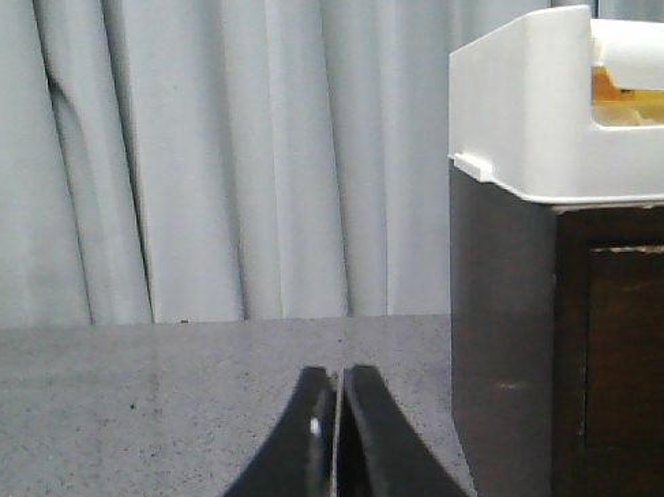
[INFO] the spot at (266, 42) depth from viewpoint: 73.0 centimeters
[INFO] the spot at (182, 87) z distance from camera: 73.5 centimeters
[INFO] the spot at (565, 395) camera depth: 25.5 centimeters
